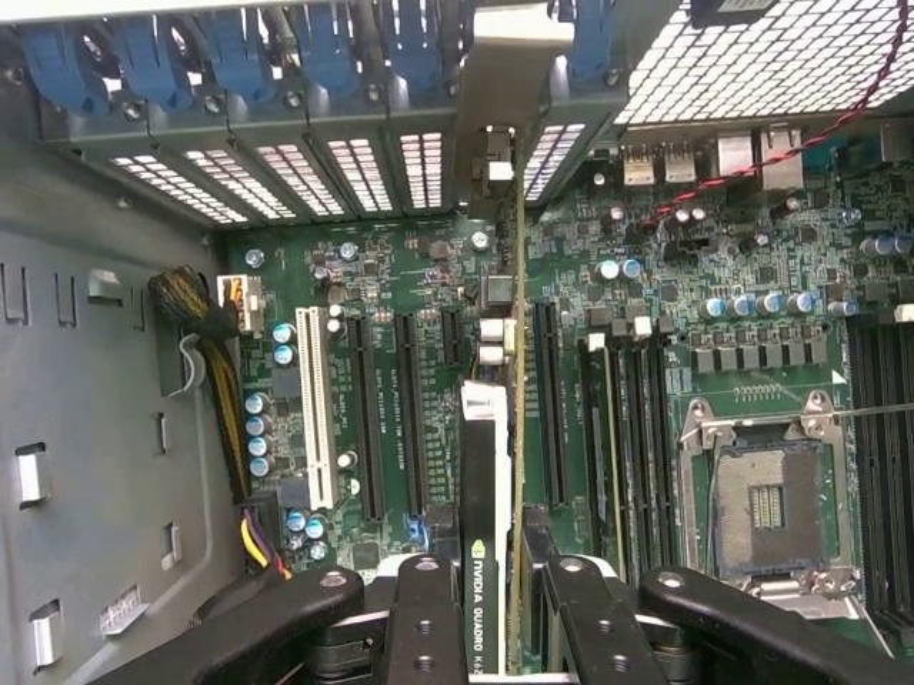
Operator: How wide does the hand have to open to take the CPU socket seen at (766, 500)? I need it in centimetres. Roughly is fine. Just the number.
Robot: 8
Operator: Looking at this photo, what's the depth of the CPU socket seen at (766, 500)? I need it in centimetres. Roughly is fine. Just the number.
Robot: 25
